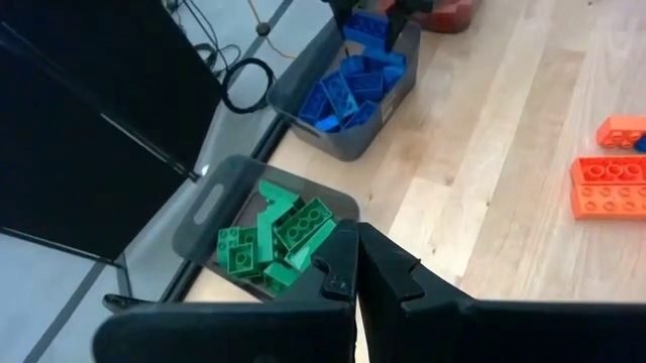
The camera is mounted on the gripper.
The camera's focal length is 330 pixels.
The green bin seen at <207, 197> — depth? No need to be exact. Approx. 41 cm.
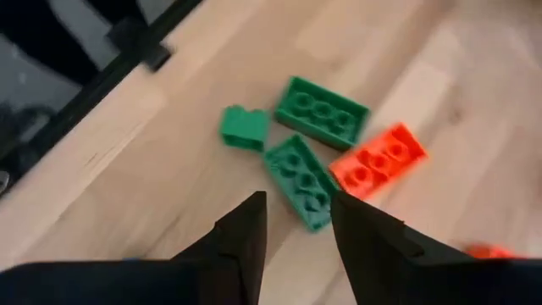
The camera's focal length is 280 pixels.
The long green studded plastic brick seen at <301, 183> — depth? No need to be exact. Approx. 19 cm.
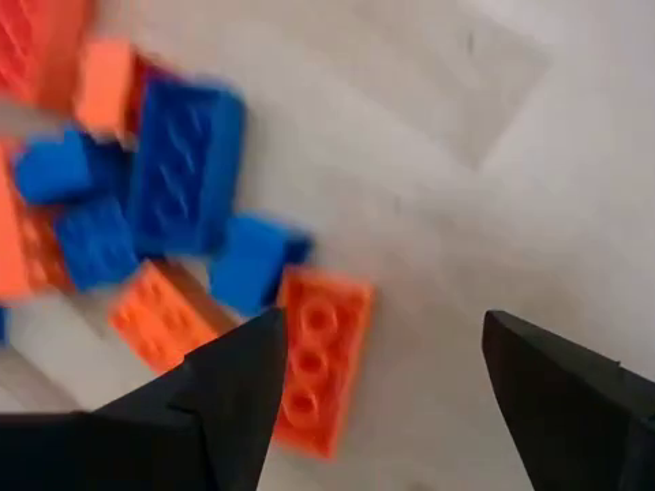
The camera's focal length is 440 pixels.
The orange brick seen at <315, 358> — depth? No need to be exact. Approx. 16 cm.
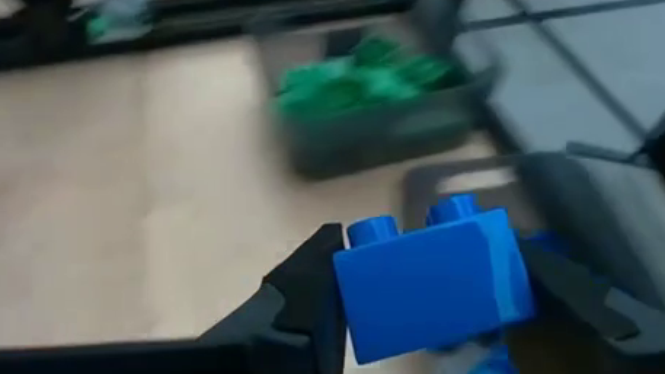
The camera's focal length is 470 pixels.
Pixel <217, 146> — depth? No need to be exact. Approx. 43 cm.
